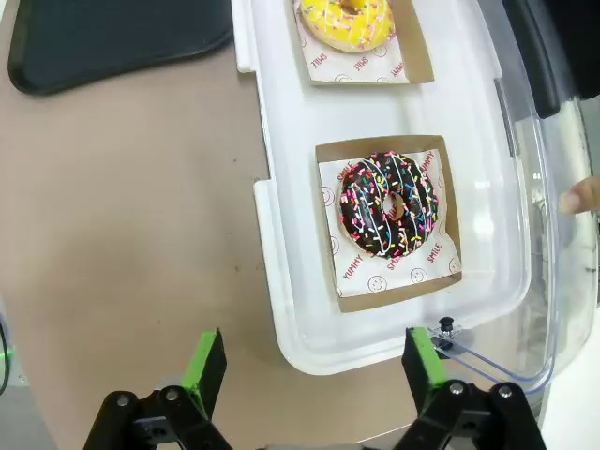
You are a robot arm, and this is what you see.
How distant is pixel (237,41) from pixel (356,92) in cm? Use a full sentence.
Measured point to point, pixel (356,92) and pixel (237,41) are 11.7 cm apart.

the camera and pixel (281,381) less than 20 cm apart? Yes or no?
no

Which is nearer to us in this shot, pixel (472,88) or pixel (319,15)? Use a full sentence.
Of the two, pixel (472,88) and pixel (319,15), the one nearest the camera is pixel (319,15).

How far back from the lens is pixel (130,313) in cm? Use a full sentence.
The camera is separated from pixel (130,313) by 27.4 cm.

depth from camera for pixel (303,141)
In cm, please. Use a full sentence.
Pixel (303,141) lies at roughly 29.0 cm from the camera.

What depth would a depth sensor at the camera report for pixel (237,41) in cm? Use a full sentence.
From where the picture was taken, pixel (237,41) is about 25.6 cm away.

